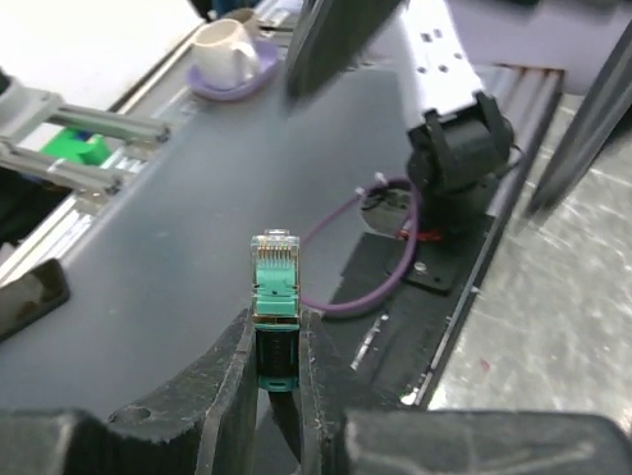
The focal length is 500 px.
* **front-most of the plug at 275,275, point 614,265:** The plug at 275,275.
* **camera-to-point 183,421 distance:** 0.068 m.
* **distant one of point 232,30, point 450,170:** Point 232,30.
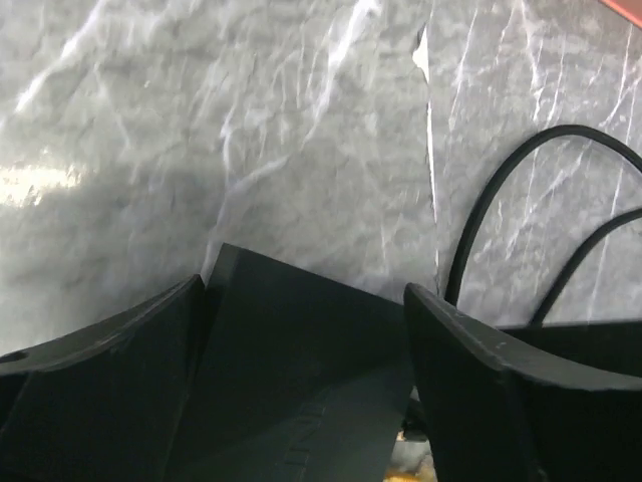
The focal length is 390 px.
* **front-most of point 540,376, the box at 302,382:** Point 540,376.
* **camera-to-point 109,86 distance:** 0.134 m.
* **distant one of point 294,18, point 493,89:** Point 493,89.
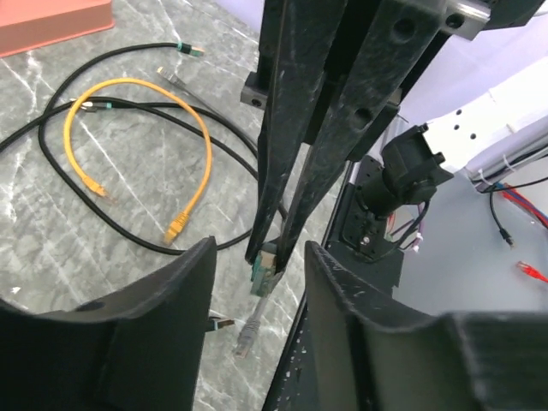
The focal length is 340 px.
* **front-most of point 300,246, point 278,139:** Point 278,139.
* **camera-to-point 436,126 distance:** 0.415 m.
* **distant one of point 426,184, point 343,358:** Point 426,184.
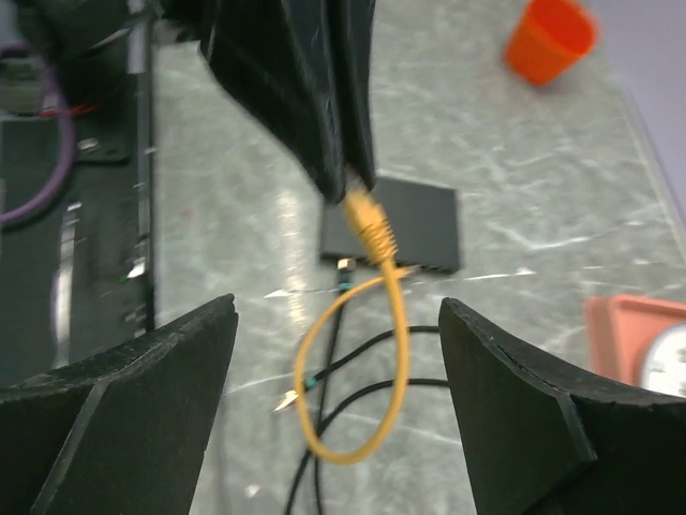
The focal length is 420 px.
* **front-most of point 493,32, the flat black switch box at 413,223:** The flat black switch box at 413,223.
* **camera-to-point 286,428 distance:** 0.388 m.
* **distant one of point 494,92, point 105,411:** Point 494,92.
